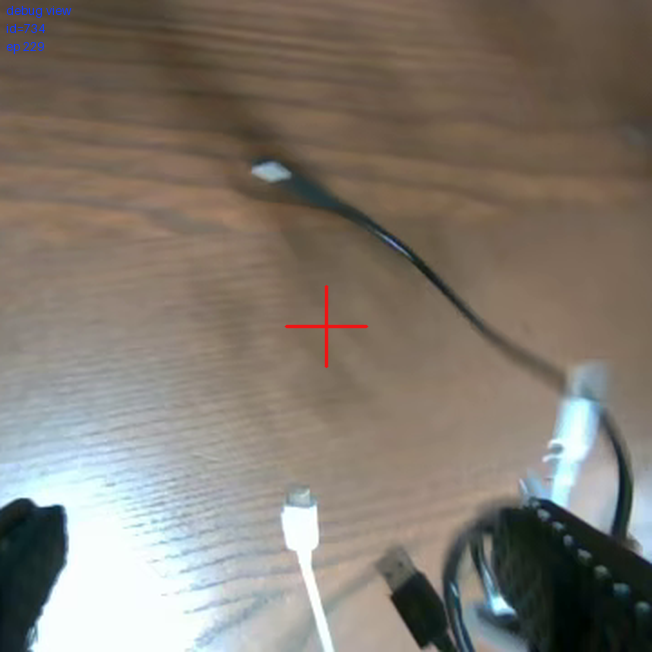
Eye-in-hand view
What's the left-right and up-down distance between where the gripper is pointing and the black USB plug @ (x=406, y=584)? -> right 0.069 m, down 0.204 m
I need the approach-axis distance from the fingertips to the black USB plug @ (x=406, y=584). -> 0.163 m
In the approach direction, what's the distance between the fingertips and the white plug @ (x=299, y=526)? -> 0.155 m
